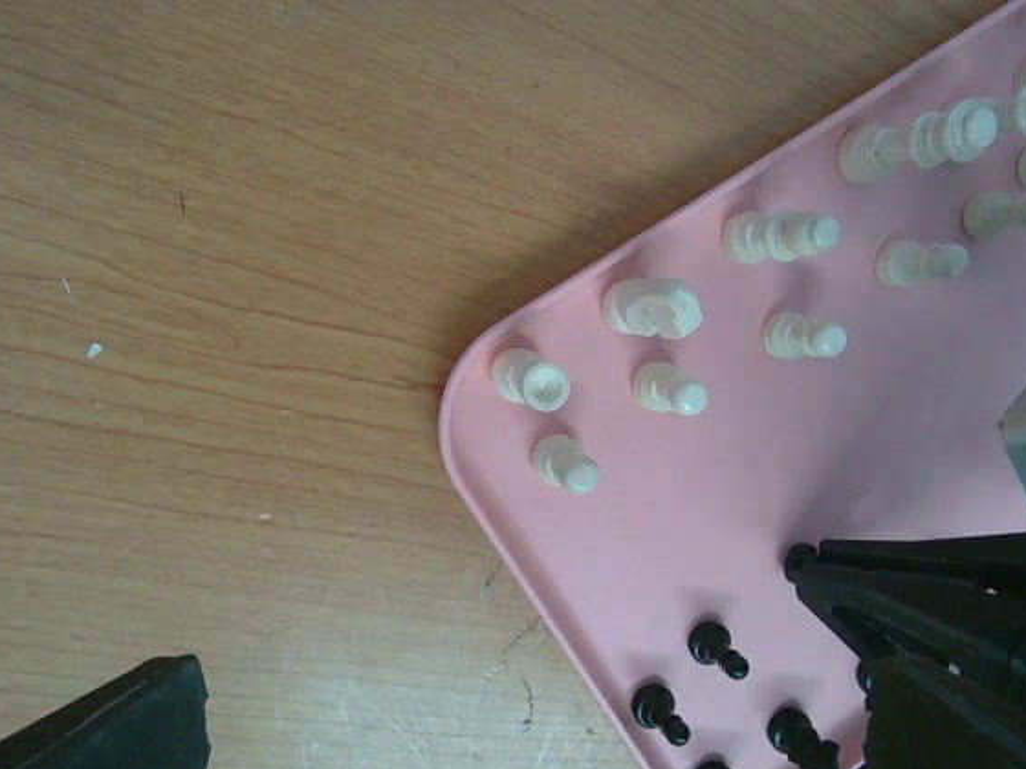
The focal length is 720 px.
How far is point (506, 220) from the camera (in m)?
0.21
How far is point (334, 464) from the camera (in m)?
0.21
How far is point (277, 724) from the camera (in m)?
0.22
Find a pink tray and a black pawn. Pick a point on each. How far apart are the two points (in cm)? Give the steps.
Pink tray: pixel (865, 444), depth ~ 26.0 cm
Black pawn: pixel (654, 704), depth ~ 24.8 cm
Gap in the image plane ~ 12.0 cm
Depth gap = 26.0 - 24.8 = 1.2 cm
Distance = sqrt(gap in the image plane**2 + depth gap**2) = sqrt(12.0**2 + 1.2**2) = 12.1 cm
